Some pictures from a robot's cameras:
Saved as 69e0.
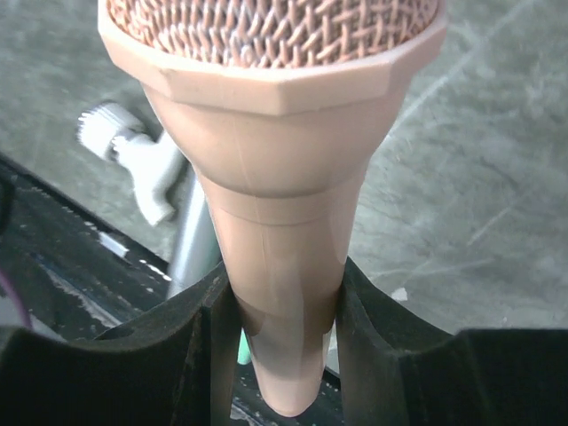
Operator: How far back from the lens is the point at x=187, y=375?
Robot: Seen from the camera, the point at x=187, y=375 lies at a depth of 7.4 cm.
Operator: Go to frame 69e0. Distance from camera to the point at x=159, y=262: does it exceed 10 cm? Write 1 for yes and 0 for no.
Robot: 1
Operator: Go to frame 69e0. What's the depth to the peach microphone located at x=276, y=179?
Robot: The depth of the peach microphone located at x=276, y=179 is 6.6 cm.
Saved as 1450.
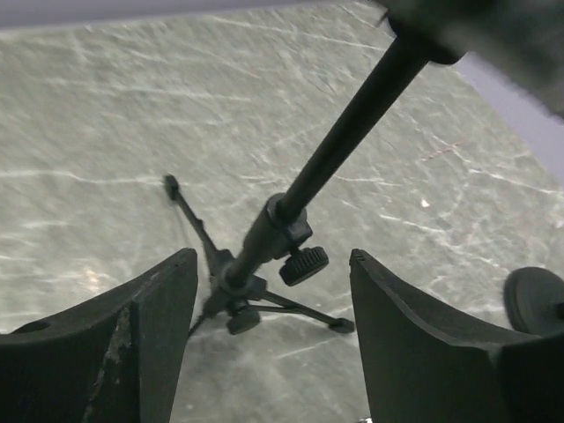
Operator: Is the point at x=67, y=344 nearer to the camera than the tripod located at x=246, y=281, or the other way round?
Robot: When the tripod located at x=246, y=281 and the point at x=67, y=344 are compared by distance to the camera, the closer is the point at x=67, y=344.
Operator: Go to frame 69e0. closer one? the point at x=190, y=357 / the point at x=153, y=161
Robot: Weighing the point at x=190, y=357 against the point at x=153, y=161 for camera distance, the nearer is the point at x=190, y=357.
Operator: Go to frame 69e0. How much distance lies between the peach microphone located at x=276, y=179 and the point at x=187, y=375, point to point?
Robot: The straight-line distance between the peach microphone located at x=276, y=179 and the point at x=187, y=375 is 4.1 cm.
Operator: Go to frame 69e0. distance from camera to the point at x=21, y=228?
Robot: Along the camera's viewing axis, the point at x=21, y=228 is 35.8 cm out.
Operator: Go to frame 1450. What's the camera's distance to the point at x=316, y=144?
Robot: The range from the camera to the point at x=316, y=144 is 41.3 cm.
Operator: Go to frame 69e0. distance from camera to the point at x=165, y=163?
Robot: The distance between the lens and the point at x=165, y=163 is 25.9 cm.
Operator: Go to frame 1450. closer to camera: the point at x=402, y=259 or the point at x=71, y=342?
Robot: When the point at x=402, y=259 and the point at x=71, y=342 are compared by distance to the camera, the closer is the point at x=71, y=342.
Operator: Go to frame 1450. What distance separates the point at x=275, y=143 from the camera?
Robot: Judging by eye, the point at x=275, y=143 is 39.3 cm from the camera.
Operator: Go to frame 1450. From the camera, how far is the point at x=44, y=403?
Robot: The distance from the camera to the point at x=44, y=403 is 6.0 cm.
